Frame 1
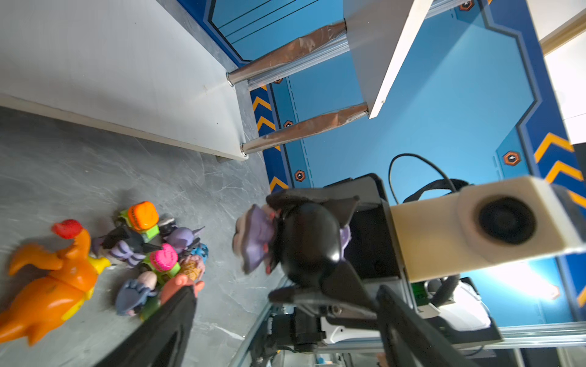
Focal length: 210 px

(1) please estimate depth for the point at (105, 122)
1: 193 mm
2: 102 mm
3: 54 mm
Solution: 1
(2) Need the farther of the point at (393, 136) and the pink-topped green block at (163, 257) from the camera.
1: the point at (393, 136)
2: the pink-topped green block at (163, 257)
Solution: 1
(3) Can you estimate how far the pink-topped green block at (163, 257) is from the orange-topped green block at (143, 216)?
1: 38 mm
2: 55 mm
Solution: 2
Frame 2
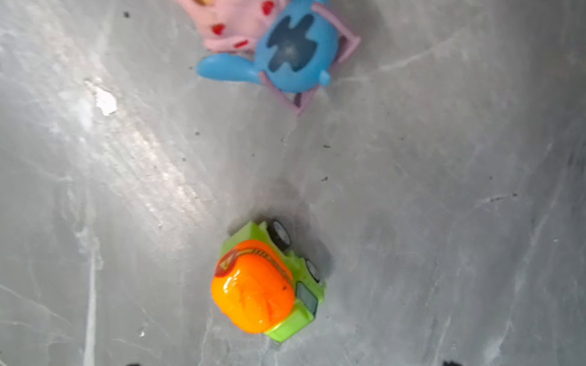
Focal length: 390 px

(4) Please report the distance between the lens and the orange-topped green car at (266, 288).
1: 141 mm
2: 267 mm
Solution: 1
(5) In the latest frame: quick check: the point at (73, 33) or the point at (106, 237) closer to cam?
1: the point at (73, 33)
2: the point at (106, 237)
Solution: 1
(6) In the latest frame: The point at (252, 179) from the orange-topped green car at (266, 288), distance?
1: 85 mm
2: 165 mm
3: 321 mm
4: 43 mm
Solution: 4
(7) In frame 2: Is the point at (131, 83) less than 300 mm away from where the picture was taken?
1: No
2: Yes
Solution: 2
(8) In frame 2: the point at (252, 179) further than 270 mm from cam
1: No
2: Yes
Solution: 1
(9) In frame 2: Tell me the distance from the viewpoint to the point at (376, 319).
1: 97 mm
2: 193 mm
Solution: 2
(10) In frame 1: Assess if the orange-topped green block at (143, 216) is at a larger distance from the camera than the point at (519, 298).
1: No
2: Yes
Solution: 1
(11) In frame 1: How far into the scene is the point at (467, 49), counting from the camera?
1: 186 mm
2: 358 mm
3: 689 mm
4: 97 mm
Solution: 3
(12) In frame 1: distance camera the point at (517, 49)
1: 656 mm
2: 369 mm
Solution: 1
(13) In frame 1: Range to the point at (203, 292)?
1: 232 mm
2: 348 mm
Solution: 2
